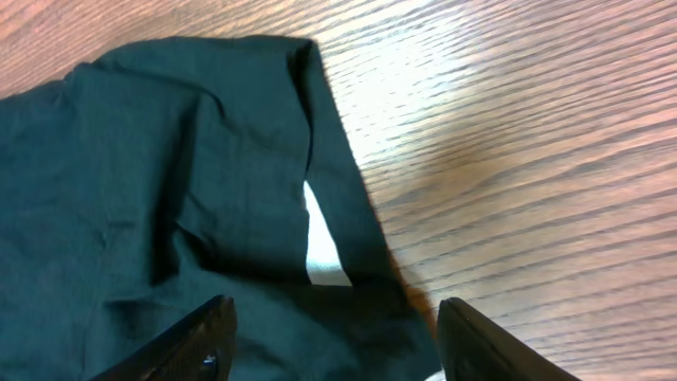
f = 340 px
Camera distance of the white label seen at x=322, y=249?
About 20.6 centimetres.
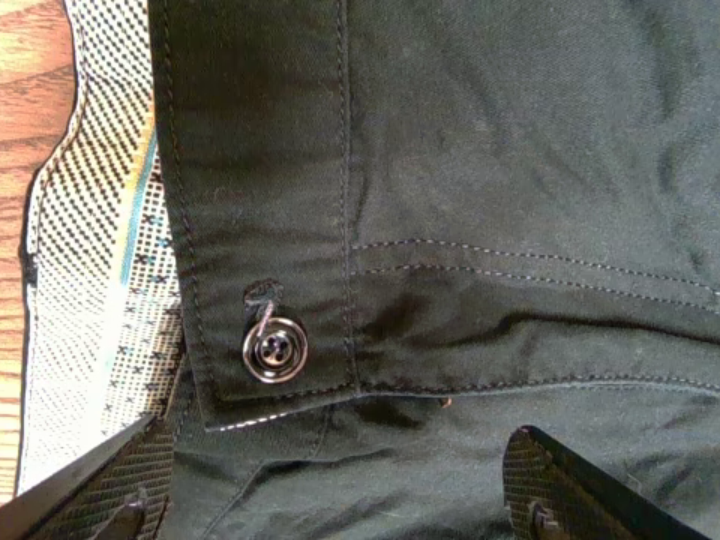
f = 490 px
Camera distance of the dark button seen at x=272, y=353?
About 13.6 centimetres.
